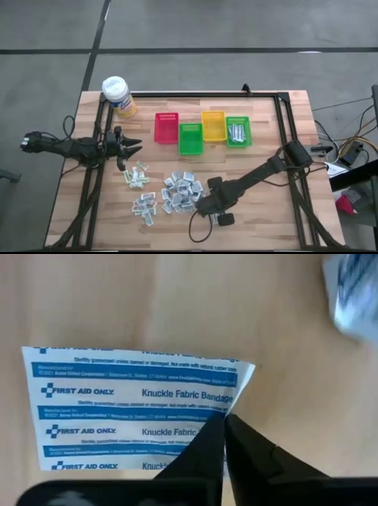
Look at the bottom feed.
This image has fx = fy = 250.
[request] How far from the camera would you say the packet seen at 114,405 is in cm? Tell me briefly.
[reply] Approximately 9.6cm.
[request] What is the maximum extent of the packet seen at 114,405 in cm? Tell me briefly.
[reply] 7.7cm end to end.
